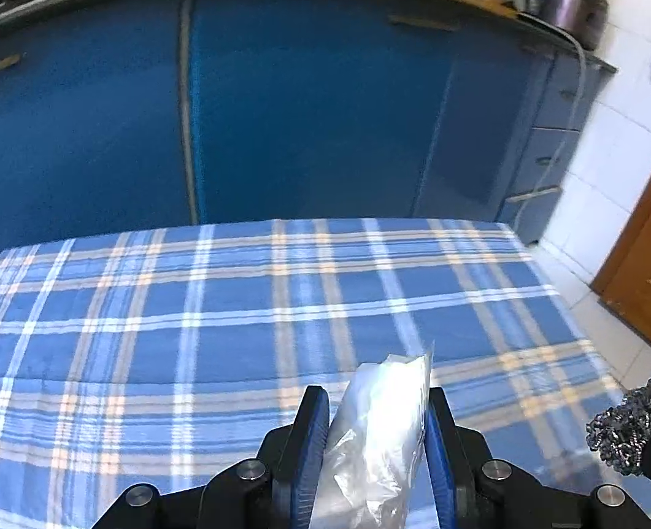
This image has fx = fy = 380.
I'm trying to tell which is farther from the camera, the spot at pixel (311, 266) or the spot at pixel (385, 26). the spot at pixel (385, 26)
Estimate how far the blue plaid tablecloth at (203, 334) lies from the spot at pixel (600, 351) in the physical scene. approximately 121.1 centimetres
